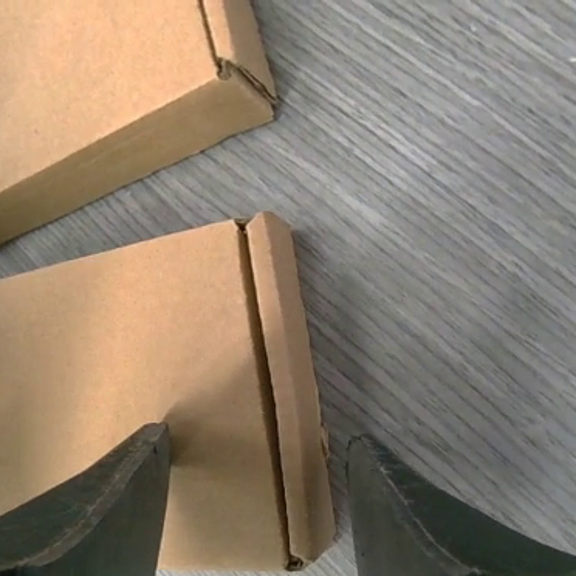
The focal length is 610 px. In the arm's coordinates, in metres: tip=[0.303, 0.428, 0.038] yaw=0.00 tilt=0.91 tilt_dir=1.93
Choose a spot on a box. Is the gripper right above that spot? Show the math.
Box: at (2, 115)
Going straight down, the gripper lands at: (255, 444)
Gap right in the image ≈ -0.069 m
Gap up in the image ≈ 0.085 m
Image right, in the arm's axes = (cos(yaw), sin(yaw)) = (cos(0.00), sin(0.00)) = (1.000, 0.000)
Image up, in the arm's axes = (-sin(yaw), cos(yaw)) = (0.000, 1.000)
Move = gap right × image right + gap up × image up = -0.069 × (1.000, 0.000) + 0.085 × (0.000, 1.000) = (-0.069, 0.085) m
Target = tip + move = (0.303, 0.428) + (-0.069, 0.085) = (0.234, 0.513) m
Length of the move = √((-0.069)² + 0.085²) = 0.109 m
Lined up (within 0.02 m)? 0.109 ≥ 0.02, so no
